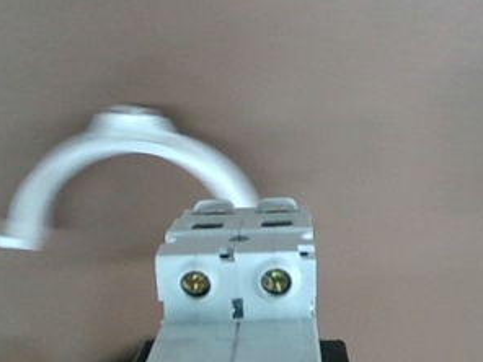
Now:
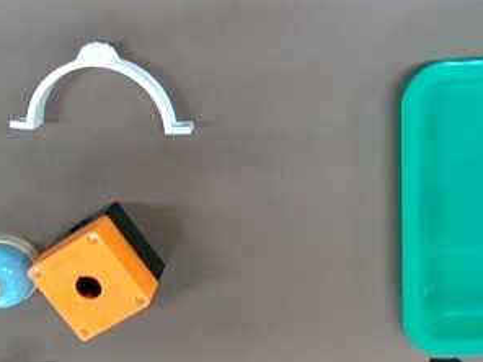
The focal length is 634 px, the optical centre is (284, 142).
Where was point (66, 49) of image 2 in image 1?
[73, 114]
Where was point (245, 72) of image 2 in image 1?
[368, 147]
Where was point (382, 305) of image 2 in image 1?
out of view
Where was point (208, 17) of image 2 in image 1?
[311, 62]
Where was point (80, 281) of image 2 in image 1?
out of view
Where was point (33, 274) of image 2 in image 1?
out of view
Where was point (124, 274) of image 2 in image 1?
out of view
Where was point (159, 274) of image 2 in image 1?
out of view
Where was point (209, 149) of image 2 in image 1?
hidden
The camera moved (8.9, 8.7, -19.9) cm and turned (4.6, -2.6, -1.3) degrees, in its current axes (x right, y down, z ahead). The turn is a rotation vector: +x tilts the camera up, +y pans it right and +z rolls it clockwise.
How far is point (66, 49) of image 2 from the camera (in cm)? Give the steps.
Same point in image 1: (73, 114)
Lens distortion: small
Corrected for the turn = (73, 114) rotated by (-4.6, 2.6, 1.3) degrees = (105, 161)
Parallax in y = 161 - 49 = 112 px
Pixels from centre = 161 - 142 = 19 px
Depth = (focal length * move down - pixels from centre * move ahead) / parallax = (634 * 8.7 - 19 * (-19.9)) / 112 = (5515.8 - (-378.1)) / 112 = 5893.9 / 112 = 52.6 cm
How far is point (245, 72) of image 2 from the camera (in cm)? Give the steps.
Same point in image 1: (368, 147)
Lens distortion: small
Corrected for the turn = (368, 147) rotated by (-4.6, 2.6, 1.3) degrees = (397, 201)
Parallax in x = 397 - 245 = 152 px
Pixels from centre = 397 - 284 = 113 px
Depth = (focal length * move right - pixels from centre * move ahead) / parallax = (634 * 8.9 - 113 * (-19.9)) / 152 = (5642.6 - (-2248.7)) / 152 = 7891.3 / 152 = 51.9 cm
